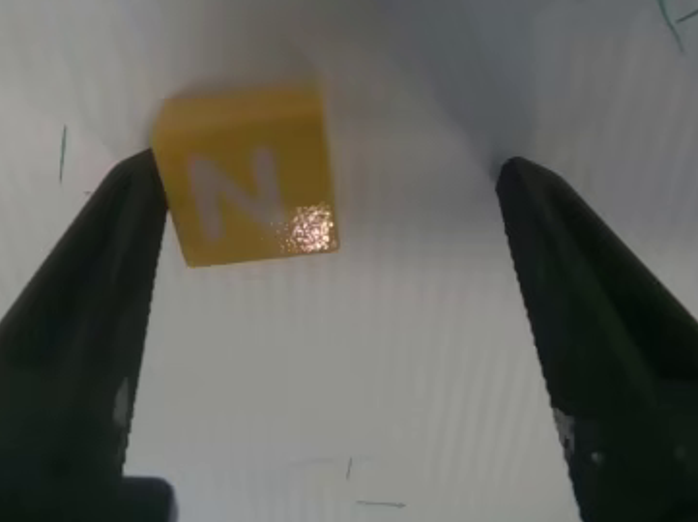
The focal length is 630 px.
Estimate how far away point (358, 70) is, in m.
0.12
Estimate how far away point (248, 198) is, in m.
0.11
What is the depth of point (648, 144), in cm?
12.1
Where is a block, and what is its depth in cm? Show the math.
Position in the image: (238, 140)
Edge pixels: (234, 91), (253, 259)
Apparent span = sqrt((253 - 234)^2 + (259 - 91)^2) = 169 px
Real span ≈ 3.1 cm
Distance from the camera = focal length * real span / apparent span = 630 * 3.1 / 169 = 11.6 cm
